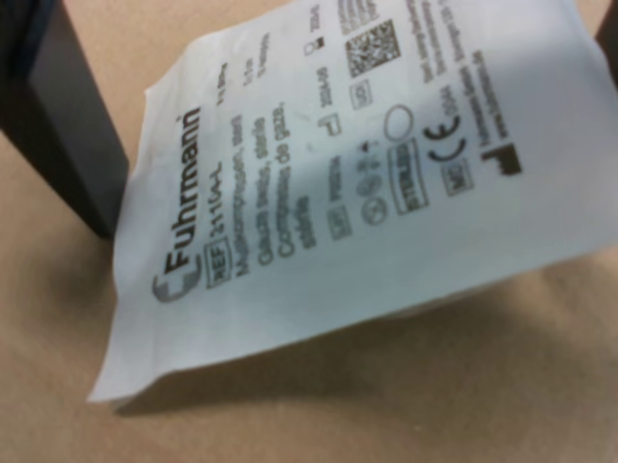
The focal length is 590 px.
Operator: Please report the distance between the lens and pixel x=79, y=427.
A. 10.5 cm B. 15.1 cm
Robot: A. 10.5 cm
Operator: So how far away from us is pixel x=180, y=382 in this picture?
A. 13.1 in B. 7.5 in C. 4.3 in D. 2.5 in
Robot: C. 4.3 in
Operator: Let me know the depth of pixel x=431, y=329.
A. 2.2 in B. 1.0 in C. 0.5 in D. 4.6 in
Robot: D. 4.6 in
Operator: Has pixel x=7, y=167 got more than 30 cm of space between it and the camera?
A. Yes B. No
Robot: B. No
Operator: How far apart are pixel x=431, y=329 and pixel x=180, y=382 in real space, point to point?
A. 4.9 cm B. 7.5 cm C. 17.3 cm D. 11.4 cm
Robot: A. 4.9 cm
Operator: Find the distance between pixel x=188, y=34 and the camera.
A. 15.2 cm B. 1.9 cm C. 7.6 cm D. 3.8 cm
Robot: A. 15.2 cm
